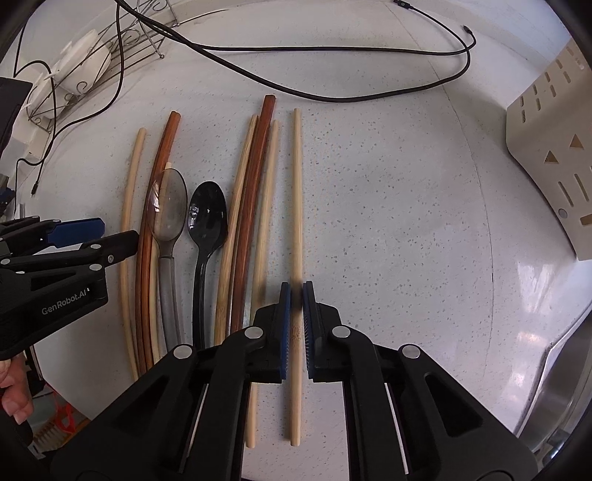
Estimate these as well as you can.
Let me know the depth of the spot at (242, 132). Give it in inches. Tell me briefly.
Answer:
5.9 inches.
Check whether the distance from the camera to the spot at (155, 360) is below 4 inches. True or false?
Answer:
False
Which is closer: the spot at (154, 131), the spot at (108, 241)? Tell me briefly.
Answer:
Pretty sure it's the spot at (108, 241).
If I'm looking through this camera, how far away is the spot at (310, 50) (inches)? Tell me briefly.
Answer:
That's 6.2 inches.
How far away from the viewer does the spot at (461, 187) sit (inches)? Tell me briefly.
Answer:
5.2 inches or so.
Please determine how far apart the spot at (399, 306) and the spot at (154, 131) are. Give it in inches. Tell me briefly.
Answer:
Close to 9.2 inches.
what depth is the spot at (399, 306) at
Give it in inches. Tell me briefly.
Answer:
About 4.9 inches from the camera.
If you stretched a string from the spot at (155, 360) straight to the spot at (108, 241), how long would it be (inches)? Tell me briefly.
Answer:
Roughly 3.7 inches in a straight line.
